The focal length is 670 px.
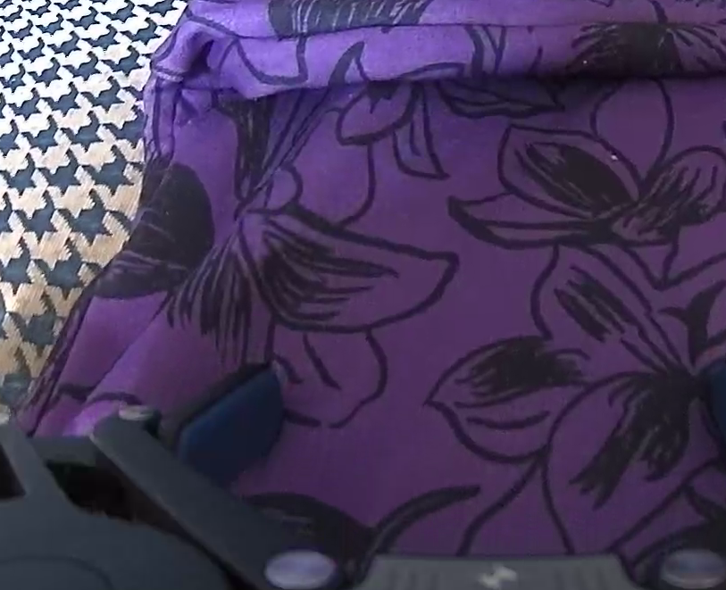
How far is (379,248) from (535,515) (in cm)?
8.2

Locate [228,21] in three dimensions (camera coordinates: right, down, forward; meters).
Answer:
(-0.047, -0.088, 0.204)

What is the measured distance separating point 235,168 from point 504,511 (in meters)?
0.128

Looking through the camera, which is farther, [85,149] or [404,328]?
[85,149]

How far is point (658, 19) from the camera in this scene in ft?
0.607

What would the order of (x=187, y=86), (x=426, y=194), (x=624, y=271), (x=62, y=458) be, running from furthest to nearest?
(x=187, y=86)
(x=426, y=194)
(x=624, y=271)
(x=62, y=458)

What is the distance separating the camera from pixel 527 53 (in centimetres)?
19.0

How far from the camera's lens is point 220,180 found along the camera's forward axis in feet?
0.649

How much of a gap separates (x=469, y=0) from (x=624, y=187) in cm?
8.1

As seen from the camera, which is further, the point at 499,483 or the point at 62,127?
the point at 62,127

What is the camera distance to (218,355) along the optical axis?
0.162m

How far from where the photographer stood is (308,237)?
0.588ft

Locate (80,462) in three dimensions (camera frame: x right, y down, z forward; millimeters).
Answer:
(-42, 25, 89)

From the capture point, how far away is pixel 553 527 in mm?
124

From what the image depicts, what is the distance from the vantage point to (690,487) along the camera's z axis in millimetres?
122

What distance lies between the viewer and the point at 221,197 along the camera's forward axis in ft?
0.636

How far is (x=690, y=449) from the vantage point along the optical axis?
12.6 centimetres

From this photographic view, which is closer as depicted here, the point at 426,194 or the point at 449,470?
the point at 449,470

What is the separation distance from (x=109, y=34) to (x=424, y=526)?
28.1cm

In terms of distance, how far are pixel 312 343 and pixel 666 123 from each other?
4.87 inches

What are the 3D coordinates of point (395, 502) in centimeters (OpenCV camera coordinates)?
(0.5, 4.4, 13.5)

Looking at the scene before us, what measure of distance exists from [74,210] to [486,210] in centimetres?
15.0

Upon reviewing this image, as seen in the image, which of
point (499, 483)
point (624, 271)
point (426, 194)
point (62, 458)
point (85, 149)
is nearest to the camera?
point (62, 458)
